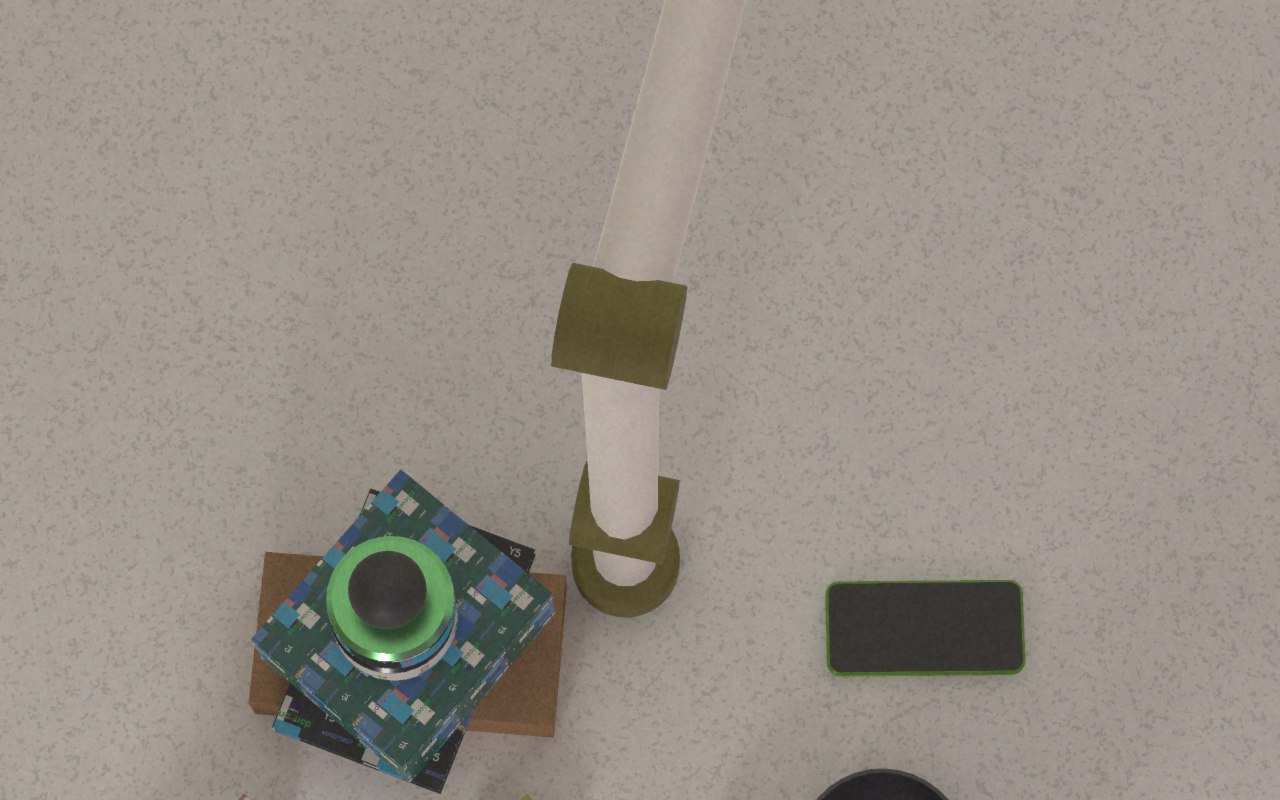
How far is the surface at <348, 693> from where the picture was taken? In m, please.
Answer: 2.37 m
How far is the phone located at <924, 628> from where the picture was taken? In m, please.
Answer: 2.51 m
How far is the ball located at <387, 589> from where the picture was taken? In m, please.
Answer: 2.26 m
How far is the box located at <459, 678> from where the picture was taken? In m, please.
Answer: 2.37 m
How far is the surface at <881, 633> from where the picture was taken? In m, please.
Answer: 2.51 m
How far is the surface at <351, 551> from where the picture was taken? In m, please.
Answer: 2.33 m
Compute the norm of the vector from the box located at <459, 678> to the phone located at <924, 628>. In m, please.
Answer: 0.36 m
